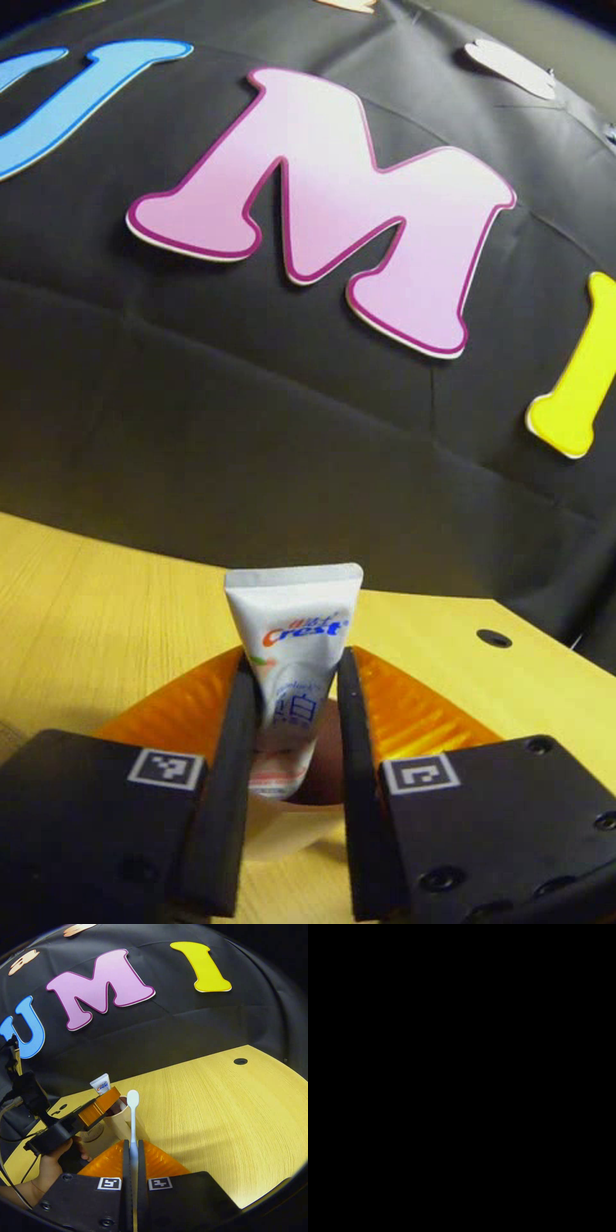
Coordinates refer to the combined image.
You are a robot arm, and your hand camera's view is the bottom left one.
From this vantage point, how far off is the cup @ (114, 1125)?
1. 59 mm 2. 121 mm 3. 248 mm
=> 3
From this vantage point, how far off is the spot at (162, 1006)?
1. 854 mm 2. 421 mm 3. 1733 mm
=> 2
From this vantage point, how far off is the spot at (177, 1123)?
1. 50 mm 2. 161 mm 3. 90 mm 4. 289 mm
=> 4
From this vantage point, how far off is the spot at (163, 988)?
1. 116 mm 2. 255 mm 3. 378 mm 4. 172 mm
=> 3
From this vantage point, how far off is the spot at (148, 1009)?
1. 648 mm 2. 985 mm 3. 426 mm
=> 3
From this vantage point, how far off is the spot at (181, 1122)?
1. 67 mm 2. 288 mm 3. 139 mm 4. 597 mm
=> 2
